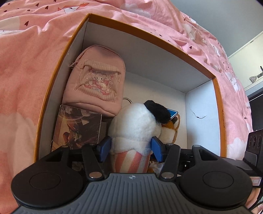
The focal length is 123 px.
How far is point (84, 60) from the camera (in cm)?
15.9
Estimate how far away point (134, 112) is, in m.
0.146
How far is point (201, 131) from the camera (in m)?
0.253
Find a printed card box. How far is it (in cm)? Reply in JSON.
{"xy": [78, 126], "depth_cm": 13.6}
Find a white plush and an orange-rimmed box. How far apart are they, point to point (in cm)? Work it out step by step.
White plush: at (135, 124), depth ~ 13.7 cm
Orange-rimmed box: at (147, 35), depth ~ 16.7 cm
Gap across the image ~ 13.6 cm
Depth gap = 16.7 - 13.7 = 3.0 cm
Distance = sqrt(gap across the image**2 + depth gap**2) = sqrt(13.6**2 + 3.0**2) = 13.9 cm
